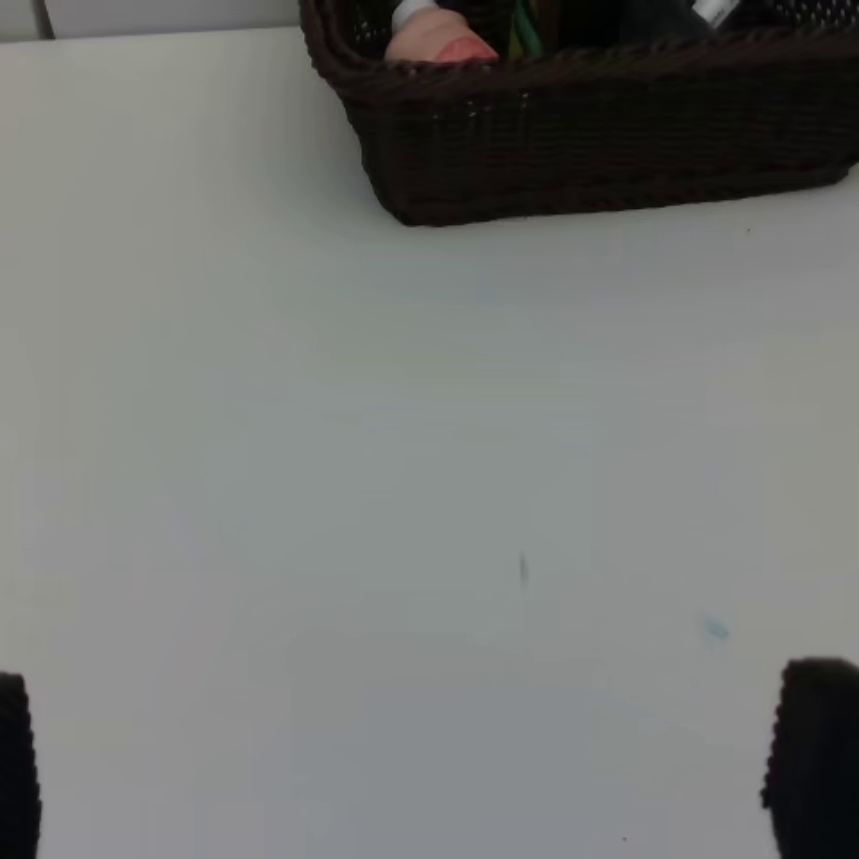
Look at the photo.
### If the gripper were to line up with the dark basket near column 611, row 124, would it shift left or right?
right

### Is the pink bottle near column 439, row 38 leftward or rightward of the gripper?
right

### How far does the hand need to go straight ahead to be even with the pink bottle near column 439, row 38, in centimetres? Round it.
42 centimetres

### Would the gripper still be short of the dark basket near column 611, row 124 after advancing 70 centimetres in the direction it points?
no

